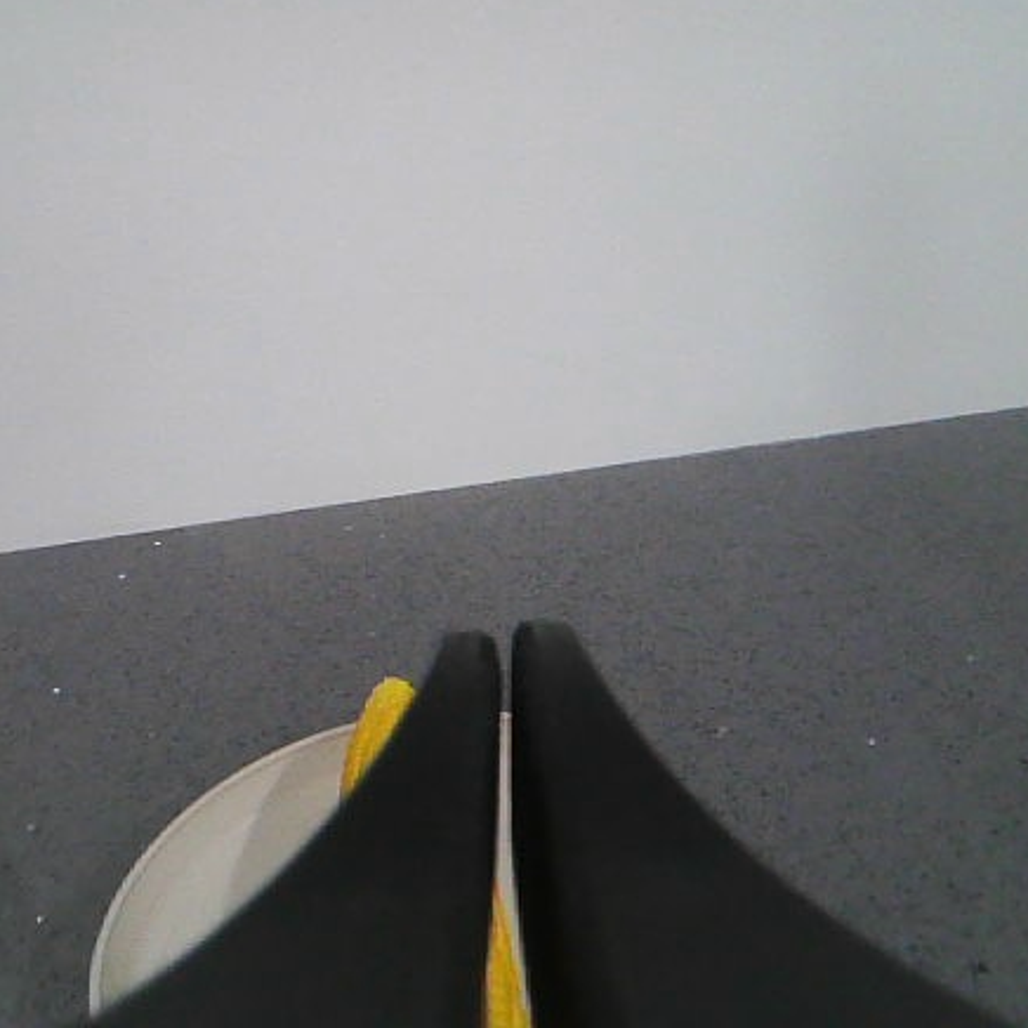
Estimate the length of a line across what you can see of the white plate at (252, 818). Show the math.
Physical size ≈ 12.7 cm
Edges: (91, 980), (344, 727)
Size in the image = sqrt((344 - 91)^2 + (980 - 727)^2) = 358 px
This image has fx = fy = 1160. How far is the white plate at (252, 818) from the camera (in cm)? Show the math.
Distance from the camera = focal length * physical size / size in the image = 1160 * 12.7 / 358 = 41.2 cm
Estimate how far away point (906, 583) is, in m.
0.551
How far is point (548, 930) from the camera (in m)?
0.075
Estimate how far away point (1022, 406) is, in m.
0.753
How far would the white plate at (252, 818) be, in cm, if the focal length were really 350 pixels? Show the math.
Distance from the camera = focal length * physical size / size in the image = 350 * 12.7 / 358 = 12.4 cm
